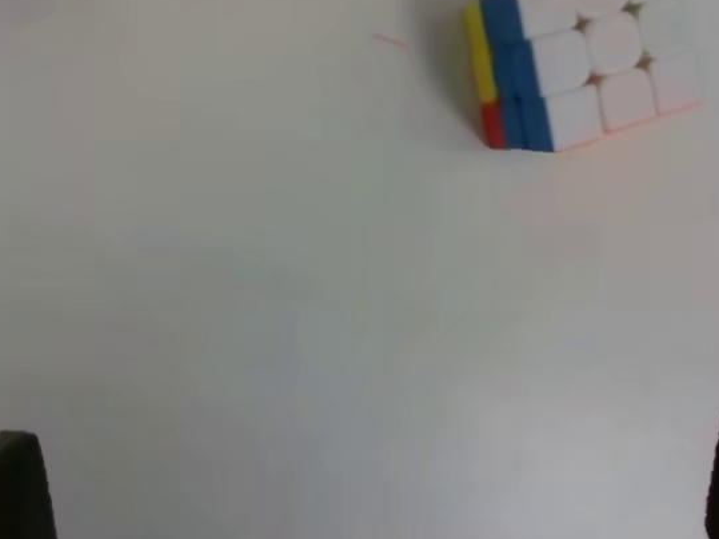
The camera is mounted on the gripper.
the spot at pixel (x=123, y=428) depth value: 304 millimeters
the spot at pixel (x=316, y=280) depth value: 312 millimeters
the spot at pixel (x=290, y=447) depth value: 319 millimeters
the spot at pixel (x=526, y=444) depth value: 341 millimeters
